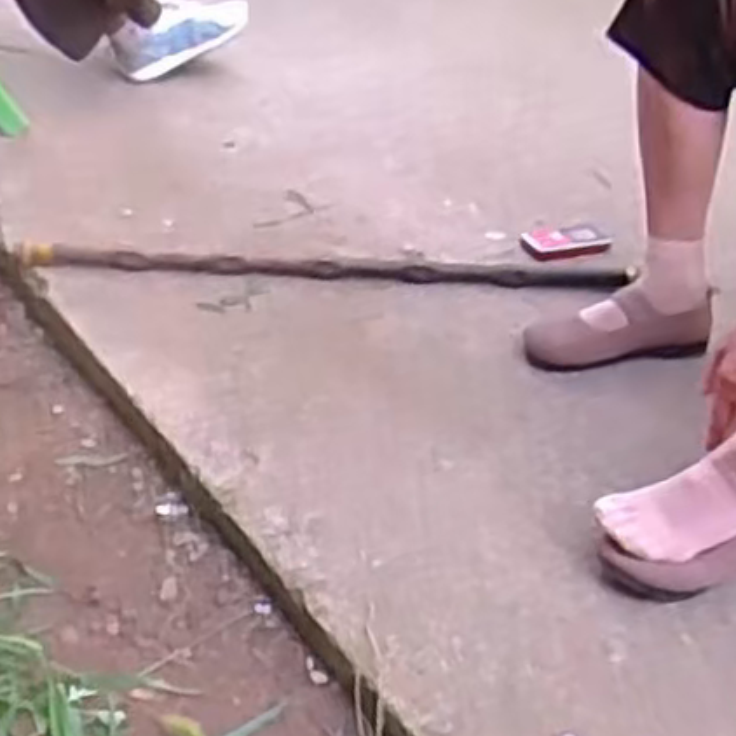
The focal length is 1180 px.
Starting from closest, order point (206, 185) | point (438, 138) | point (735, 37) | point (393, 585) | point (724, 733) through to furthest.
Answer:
point (724, 733) < point (393, 585) < point (735, 37) < point (206, 185) < point (438, 138)

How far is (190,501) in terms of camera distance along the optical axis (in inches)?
47.03

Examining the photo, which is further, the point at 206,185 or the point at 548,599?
the point at 206,185

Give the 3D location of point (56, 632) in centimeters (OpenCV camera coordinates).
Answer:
(-27.5, 23.4, 103.6)

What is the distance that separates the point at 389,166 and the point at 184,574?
911 mm

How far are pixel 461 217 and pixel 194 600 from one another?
2.667ft

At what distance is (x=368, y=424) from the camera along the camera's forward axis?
1263 millimetres

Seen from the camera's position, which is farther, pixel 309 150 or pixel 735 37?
pixel 309 150

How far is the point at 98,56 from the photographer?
1.990m

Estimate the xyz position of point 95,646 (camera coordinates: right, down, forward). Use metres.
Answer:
(-0.241, 0.246, 1.037)

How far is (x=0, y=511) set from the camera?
1170 mm

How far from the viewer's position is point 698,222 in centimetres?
138.2

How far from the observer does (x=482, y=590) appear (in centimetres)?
106.7

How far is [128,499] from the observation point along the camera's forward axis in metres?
1.198

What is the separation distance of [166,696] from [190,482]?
26.3 cm

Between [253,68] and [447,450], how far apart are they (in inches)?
44.94

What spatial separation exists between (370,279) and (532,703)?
68.6 centimetres

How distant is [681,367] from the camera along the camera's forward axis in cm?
144.8

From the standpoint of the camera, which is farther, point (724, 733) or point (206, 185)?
point (206, 185)

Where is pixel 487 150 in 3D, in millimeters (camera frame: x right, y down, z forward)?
(194, -353, 1938)

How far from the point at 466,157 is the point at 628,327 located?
0.602 meters

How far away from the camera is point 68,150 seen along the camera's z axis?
173.4cm

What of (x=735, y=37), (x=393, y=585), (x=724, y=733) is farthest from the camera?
(x=735, y=37)
